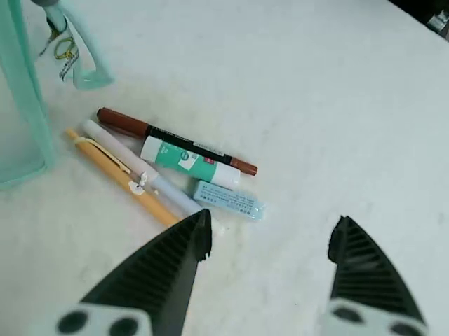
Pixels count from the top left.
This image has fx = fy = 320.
Input: How far away from the viewer does the brown pen at x=169, y=136 sit?
Output: 26 centimetres.
Input: How far away from the viewer does the pale blue eraser at x=228, y=199 sit?
Output: 26 centimetres.
Input: How far away from the viewer does the lavender pen at x=151, y=182 sit?
Output: 25 centimetres.
Input: How far away from the viewer does the orange pen at x=116, y=171 sit?
Output: 24 centimetres.
Input: Please tell me how long the pale blue eraser at x=228, y=199 is.
Output: 6 centimetres.
Input: Does the pale blue eraser at x=228, y=199 have a width larger than 4 centimetres? Yes or no?
Output: No.
